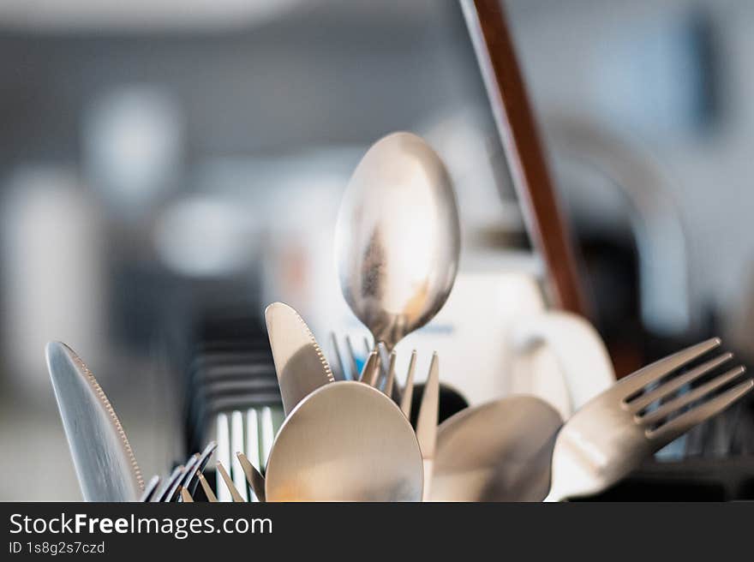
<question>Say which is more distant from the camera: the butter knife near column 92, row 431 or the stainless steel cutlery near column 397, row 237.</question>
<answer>The stainless steel cutlery</answer>
